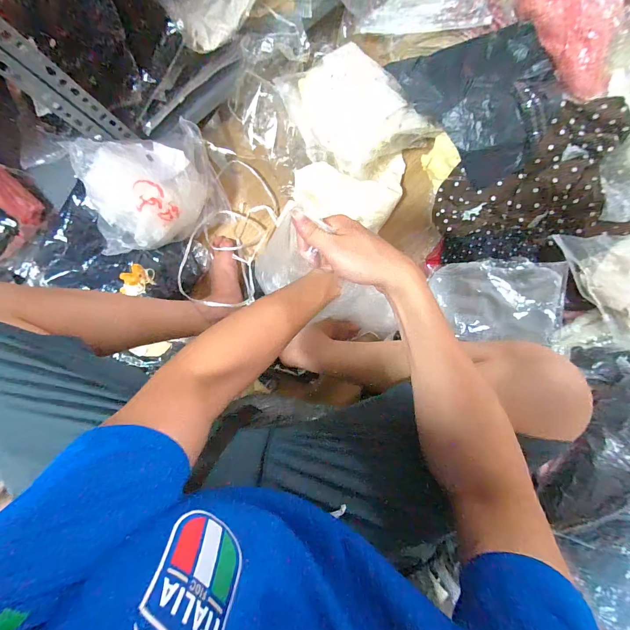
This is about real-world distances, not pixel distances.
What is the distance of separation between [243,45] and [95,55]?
25.0 cm

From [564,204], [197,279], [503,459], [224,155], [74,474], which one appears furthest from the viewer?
[224,155]

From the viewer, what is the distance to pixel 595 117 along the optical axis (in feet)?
1.708

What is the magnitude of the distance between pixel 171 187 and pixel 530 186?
2.105 ft

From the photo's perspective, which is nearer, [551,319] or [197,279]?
[551,319]

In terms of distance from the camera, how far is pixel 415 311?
0.985 feet

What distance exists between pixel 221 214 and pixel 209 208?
3.5 cm

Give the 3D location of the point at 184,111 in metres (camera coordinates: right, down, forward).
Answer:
(-0.262, -0.409, 0.625)

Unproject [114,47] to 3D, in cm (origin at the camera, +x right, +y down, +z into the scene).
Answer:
(-33.4, -44.4, 51.5)

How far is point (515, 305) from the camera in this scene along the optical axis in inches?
20.27

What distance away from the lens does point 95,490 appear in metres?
0.197

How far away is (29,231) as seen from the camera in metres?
0.610

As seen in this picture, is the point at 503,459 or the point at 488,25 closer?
the point at 503,459

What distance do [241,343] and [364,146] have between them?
517 millimetres

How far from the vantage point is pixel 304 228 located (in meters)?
0.314

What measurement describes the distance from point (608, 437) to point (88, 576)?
1.739 ft

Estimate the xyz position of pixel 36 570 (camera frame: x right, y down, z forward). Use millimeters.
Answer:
(-139, 127, 154)

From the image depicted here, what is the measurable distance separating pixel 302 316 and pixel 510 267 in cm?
39.3

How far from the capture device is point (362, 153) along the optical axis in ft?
2.095

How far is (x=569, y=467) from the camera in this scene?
15.49 inches

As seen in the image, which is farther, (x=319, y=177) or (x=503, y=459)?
(x=319, y=177)

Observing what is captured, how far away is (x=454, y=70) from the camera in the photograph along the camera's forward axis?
59.0 cm

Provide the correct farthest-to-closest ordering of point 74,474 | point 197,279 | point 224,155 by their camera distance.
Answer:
point 224,155 → point 197,279 → point 74,474
